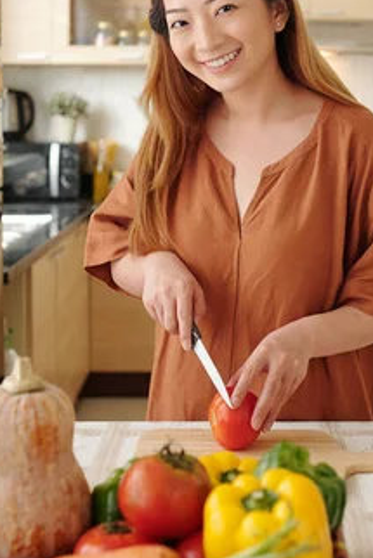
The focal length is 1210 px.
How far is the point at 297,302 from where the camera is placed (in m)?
1.89

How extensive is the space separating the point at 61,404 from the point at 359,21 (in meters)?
4.41

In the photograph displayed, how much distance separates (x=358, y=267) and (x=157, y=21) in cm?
50

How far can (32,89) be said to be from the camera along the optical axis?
5728 mm

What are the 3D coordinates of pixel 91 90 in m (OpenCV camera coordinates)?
(-0.45, -0.89, 5.73)

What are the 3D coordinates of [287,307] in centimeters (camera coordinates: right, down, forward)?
(16, 5, 189)

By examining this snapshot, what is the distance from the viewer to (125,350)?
212 inches

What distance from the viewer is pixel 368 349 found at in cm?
197

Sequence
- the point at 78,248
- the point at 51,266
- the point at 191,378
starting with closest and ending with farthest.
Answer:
the point at 191,378 → the point at 51,266 → the point at 78,248

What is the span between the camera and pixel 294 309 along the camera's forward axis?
1891 mm

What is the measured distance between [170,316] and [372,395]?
18.0 inches

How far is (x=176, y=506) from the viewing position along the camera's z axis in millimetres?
1038

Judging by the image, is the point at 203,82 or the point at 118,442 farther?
the point at 203,82

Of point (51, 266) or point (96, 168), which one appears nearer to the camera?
point (51, 266)

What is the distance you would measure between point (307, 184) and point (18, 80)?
401 cm

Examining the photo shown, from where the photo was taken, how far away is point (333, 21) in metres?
5.26

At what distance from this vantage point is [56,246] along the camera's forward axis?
441cm

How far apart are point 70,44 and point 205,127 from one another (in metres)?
3.42

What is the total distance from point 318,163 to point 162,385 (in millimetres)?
460

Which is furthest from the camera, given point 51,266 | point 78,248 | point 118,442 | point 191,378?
point 78,248

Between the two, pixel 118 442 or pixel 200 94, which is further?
pixel 200 94

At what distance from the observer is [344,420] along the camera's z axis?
1.94m

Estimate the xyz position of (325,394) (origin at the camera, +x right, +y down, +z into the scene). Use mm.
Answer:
(224, 186, 1934)
